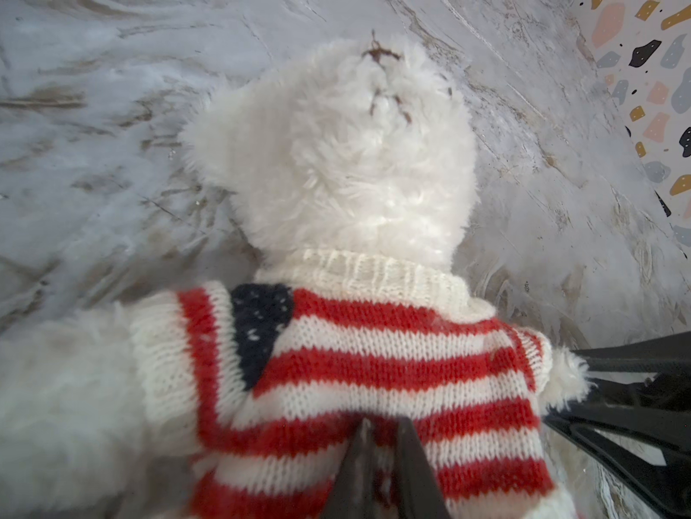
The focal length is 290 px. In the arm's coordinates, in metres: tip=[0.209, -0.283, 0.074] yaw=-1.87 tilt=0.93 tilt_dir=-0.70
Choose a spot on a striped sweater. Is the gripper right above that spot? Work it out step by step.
Striped sweater: at (350, 337)
Where the gripper would land: (381, 442)
Offset right in the picture ≈ -0.015 m
Offset up in the picture ≈ 0.029 m
Picture right, in the arm's axes = (cos(yaw), sin(yaw)) = (cos(-1.87), sin(-1.87)) = (-0.295, -0.956)
Picture up, in the arm's axes = (-sin(yaw), cos(yaw)) = (0.956, -0.295)
Move = offset right * picture right + offset up * picture up = -0.015 * (-0.295, -0.956) + 0.029 * (0.956, -0.295) = (0.032, 0.006) m
Goal = tip + move = (0.209, -0.283) + (0.032, 0.006) = (0.241, -0.277) m
Length of the move = sqrt(0.032^2 + 0.006^2) = 0.033 m
Lined up (within 0.02 m)? 0.033 >= 0.02, so no
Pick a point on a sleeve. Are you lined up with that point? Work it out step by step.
Sleeve: at (205, 332)
Where the gripper would land: (381, 442)
Offset right in the picture ≈ -0.054 m
Offset up in the picture ≈ 0.029 m
Picture right, in the arm's axes = (cos(yaw), sin(yaw)) = (cos(-1.87), sin(-1.87)) = (-0.295, -0.956)
Picture up, in the arm's axes = (-sin(yaw), cos(yaw)) = (0.956, -0.295)
Move = offset right * picture right + offset up * picture up = -0.054 * (-0.295, -0.956) + 0.029 * (0.956, -0.295) = (0.044, 0.043) m
Goal = tip + move = (0.209, -0.283) + (0.044, 0.043) = (0.253, -0.240) m
Length of the move = sqrt(0.044^2 + 0.043^2) = 0.062 m
Lined up (within 0.02 m)? 0.062 >= 0.02, so no
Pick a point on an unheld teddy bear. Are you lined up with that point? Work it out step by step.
Unheld teddy bear: at (240, 377)
Where the gripper would land: (381, 442)
Offset right in the picture ≈ -0.044 m
Offset up in the picture ≈ 0.018 m
Picture right, in the arm's axes = (cos(yaw), sin(yaw)) = (cos(-1.87), sin(-1.87)) = (-0.295, -0.956)
Picture up, in the arm's axes = (-sin(yaw), cos(yaw)) = (0.956, -0.295)
Move = offset right * picture right + offset up * picture up = -0.044 * (-0.295, -0.956) + 0.018 * (0.956, -0.295) = (0.030, 0.037) m
Goal = tip + move = (0.209, -0.283) + (0.030, 0.037) = (0.239, -0.246) m
Length of the move = sqrt(0.030^2 + 0.037^2) = 0.048 m
Lined up (within 0.02 m)? 0.048 >= 0.02, so no
